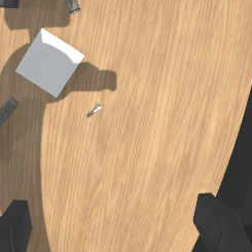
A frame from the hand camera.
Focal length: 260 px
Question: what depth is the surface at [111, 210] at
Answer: 15.1 in

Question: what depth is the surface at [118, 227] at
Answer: 15.6 in

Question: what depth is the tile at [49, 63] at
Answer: 12.3 in

